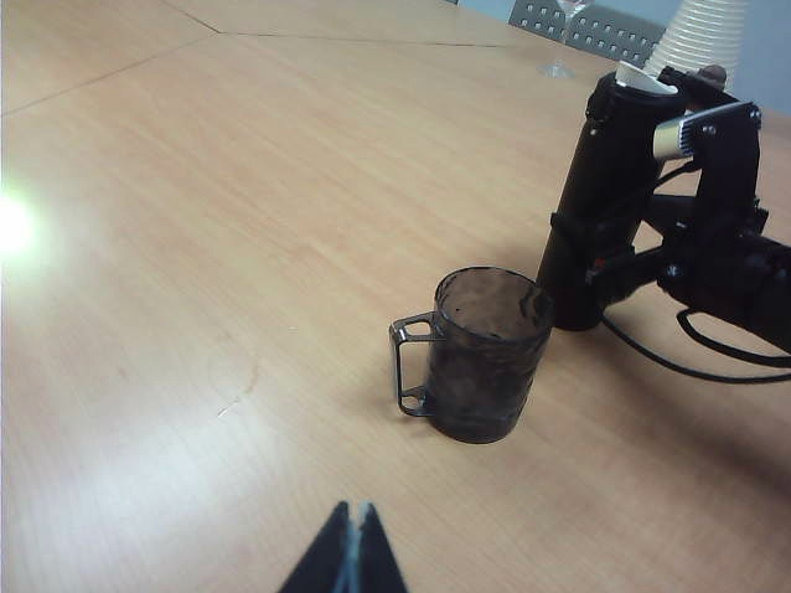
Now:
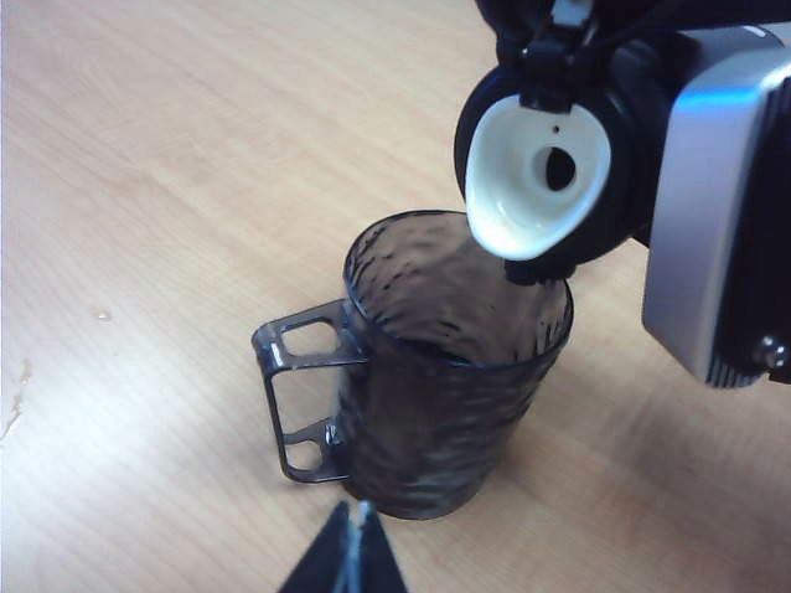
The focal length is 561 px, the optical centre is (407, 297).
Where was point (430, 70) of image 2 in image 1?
[497, 167]
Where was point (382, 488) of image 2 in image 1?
[452, 419]
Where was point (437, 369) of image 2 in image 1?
[479, 341]
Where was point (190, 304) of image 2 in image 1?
[340, 323]
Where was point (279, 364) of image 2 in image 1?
[403, 338]
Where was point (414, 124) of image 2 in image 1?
[482, 209]
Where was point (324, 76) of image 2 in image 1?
[419, 175]
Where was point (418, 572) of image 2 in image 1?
[471, 467]
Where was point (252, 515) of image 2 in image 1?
[380, 432]
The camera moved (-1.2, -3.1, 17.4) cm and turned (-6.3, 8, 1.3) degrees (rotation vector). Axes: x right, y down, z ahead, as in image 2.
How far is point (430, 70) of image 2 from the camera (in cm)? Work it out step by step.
Same point in image 1: (497, 167)
Lens distortion: small
Without the rotation = (497, 167) rotated by (6.3, -8, -1.3) degrees = (416, 101)
Parallax in y = 101 - 70 = 31 px
Pixels from centre = 101 - 297 = -196 px
Depth = (focal length * move down - pixels from centre * move ahead) / parallax = (561 * (-3.1) - (-196) * 17.4) / 31 = (-1739.1 - (-3410.4)) / 31 = 1671.3 / 31 = 53.9 cm
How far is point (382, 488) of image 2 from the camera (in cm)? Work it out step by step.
Same point in image 1: (452, 419)
Lens distortion: small
Without the rotation = (452, 419) rotated by (6.3, -8, -1.3) degrees = (375, 355)
Parallax in y = 355 - 488 = -133 px
Pixels from centre = 355 - 297 = 58 px
Depth = (focal length * move down - pixels from centre * move ahead) / parallax = (561 * (-3.1) - 58 * 17.4) / (-133) = (-1739.1 - 1009.2) / (-133) = -2748.3 / (-133) = 20.7 cm
